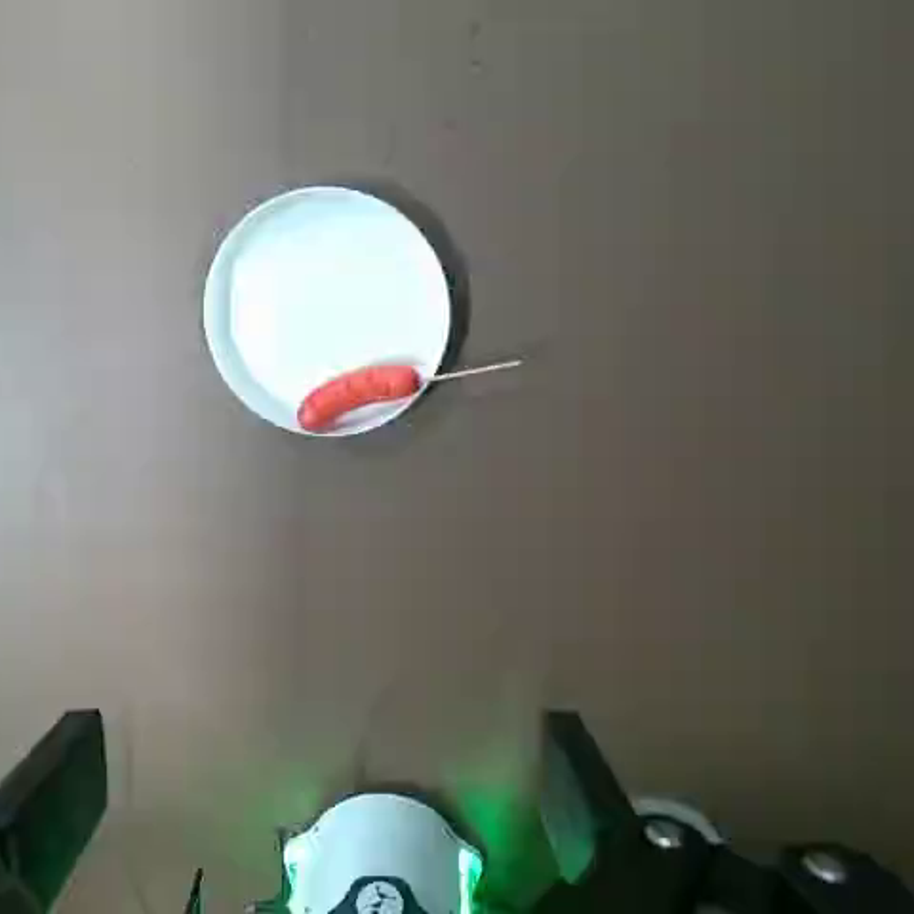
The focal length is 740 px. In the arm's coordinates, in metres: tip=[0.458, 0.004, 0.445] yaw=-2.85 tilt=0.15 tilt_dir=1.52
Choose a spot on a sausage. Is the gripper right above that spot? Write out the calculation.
Sausage: pixel (385, 381)
Going straight down, the gripper lands at: (386, 390)
Gap right in the image ≈ -0.001 m
Gap up in the image ≈ 0.007 m
Image right, in the arm's axes = (cos(yaw), sin(yaw)) = (cos(-2.85), sin(-2.85)) = (-0.958, -0.287)
Image up, in the arm's axes = (-sin(yaw), cos(yaw)) = (0.287, -0.958)
Move = gap right · image right + gap up · image up = -0.001 · (-0.958, -0.287) + 0.007 · (0.287, -0.958) = (0.003, -0.006) m
New position = tip + move = (0.458, 0.004) + (0.003, -0.006) = (0.461, -0.002) m
Distance to move = √(0.003² + (-0.006)²) = 0.007 m
Lined up (within 0.02 m)? 0.007 < 0.02, so yes
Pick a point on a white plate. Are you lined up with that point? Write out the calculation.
White plate: pixel (324, 286)
Going straight down, the gripper lands at: (386, 390)
Gap right in the image ≈ -0.048 m
Gap up in the image ≈ 0.075 m
Image right, in the arm's axes = (cos(yaw), sin(yaw)) = (cos(-2.85), sin(-2.85)) = (-0.958, -0.287)
Image up, in the arm's axes = (-sin(yaw), cos(yaw)) = (0.287, -0.958)
Move = gap right · image right + gap up · image up = -0.048 · (-0.958, -0.287) + 0.075 · (0.287, -0.958) = (0.068, -0.058) m
New position = tip + move = (0.458, 0.004) + (0.068, -0.058) = (0.526, -0.054) m
Distance to move = √(0.068² + (-0.058)²) = 0.089 m
Lined up (within 0.02 m)? 0.089 ≥ 0.02, so no
